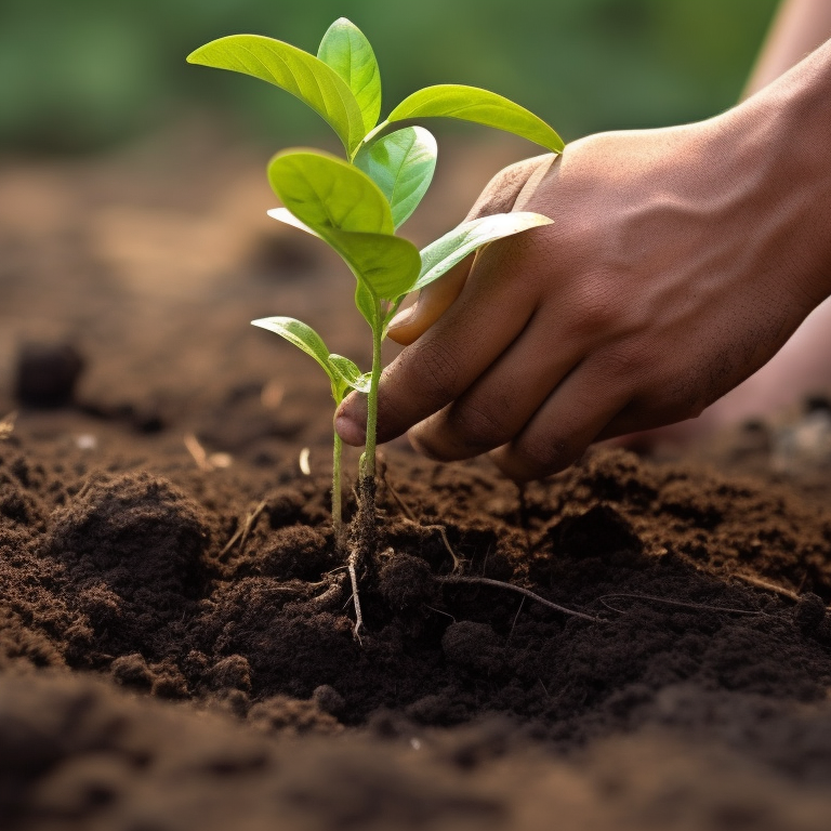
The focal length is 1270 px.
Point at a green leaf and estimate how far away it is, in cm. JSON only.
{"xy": [476, 111], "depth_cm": 38.5}
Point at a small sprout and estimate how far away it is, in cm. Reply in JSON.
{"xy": [370, 208], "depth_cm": 34.9}
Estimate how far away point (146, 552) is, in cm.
41.4
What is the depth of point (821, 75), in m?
0.404
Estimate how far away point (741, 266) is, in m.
0.408
